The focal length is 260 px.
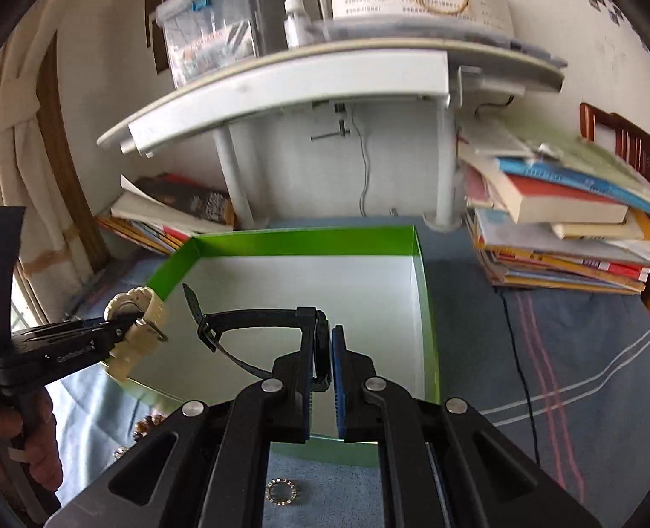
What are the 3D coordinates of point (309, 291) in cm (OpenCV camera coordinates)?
(-1.7, 3.1, 29.1)

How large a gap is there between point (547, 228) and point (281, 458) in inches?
12.29

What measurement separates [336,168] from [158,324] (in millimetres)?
381

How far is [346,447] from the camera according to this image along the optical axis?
108 millimetres

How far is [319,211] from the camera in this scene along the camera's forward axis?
50.1cm

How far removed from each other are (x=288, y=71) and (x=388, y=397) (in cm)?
16.9

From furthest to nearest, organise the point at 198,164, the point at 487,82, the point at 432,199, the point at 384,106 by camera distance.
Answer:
the point at 198,164 > the point at 432,199 > the point at 384,106 > the point at 487,82

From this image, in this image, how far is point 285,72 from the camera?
0.412 ft

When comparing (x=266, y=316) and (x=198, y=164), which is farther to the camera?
(x=198, y=164)

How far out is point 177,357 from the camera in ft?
0.770

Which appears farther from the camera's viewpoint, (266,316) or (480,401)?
(480,401)

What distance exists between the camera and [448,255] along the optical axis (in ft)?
1.027

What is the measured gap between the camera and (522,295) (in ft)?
0.747

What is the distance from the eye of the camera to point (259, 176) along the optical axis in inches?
18.58

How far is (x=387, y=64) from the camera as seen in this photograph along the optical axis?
0.370ft

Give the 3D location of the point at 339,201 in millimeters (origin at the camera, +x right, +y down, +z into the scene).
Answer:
(27, -117, 481)

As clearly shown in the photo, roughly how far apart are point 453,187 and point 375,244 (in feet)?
0.609

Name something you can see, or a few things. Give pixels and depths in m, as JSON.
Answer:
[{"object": "shelf", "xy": [284, 88], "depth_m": 0.132}]
